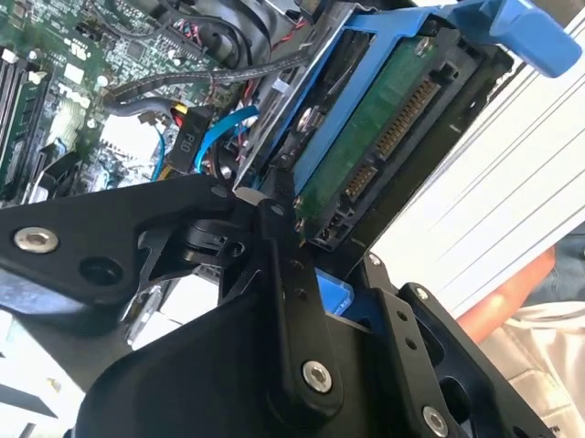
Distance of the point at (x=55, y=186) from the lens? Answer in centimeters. 28.9 cm
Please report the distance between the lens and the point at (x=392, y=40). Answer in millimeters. 116 mm
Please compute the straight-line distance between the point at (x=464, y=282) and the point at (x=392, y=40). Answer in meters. 0.402 m
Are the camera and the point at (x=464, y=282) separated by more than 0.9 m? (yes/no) no
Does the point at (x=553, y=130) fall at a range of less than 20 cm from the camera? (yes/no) no
